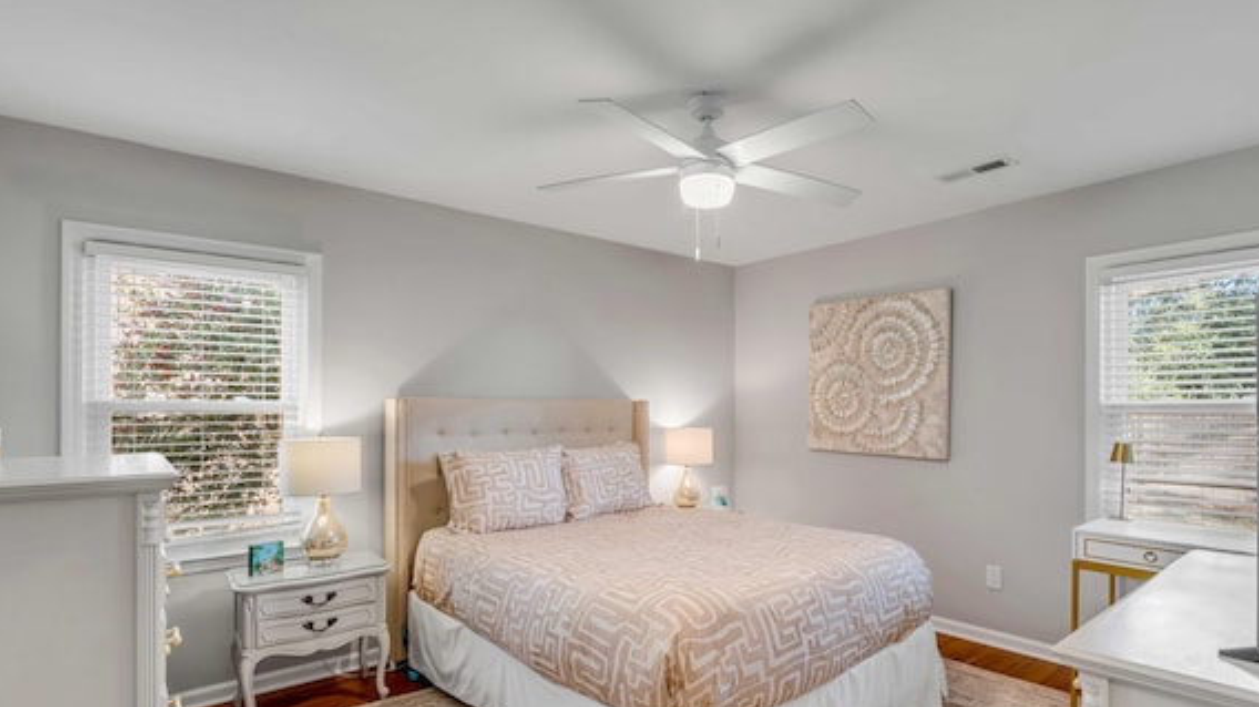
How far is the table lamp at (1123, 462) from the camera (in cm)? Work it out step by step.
Endpoints: (1121, 441), (1121, 520)
Real size ≈ 37.9 cm
Size in the image = 520 - 441 = 79 px
Focal length ≈ 660 px
Depth = focal length × real size / size in the image = 660 × 37.9 / 79 = 316.6 cm
